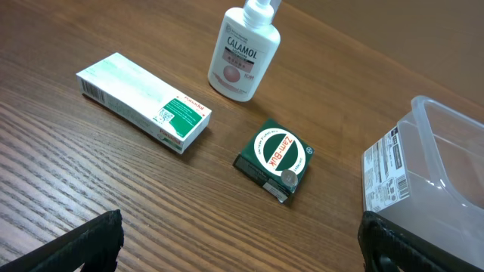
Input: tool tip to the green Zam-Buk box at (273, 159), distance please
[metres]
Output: About 0.148 metres straight-line.
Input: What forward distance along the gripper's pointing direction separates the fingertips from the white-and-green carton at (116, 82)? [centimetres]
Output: About 15.9 centimetres, forward only.
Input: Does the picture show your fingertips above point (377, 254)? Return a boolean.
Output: True.
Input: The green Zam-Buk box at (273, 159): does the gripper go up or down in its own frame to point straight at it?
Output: Go down.
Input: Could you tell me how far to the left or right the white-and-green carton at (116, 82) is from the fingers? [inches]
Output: Roughly 4.7 inches to the left.
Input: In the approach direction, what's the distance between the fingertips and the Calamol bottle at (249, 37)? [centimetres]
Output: 18.7 centimetres.
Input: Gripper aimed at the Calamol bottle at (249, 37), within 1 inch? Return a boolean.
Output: false
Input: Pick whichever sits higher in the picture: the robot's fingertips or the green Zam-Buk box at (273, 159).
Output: In the picture, the green Zam-Buk box at (273, 159) appears higher than the robot's fingertips.
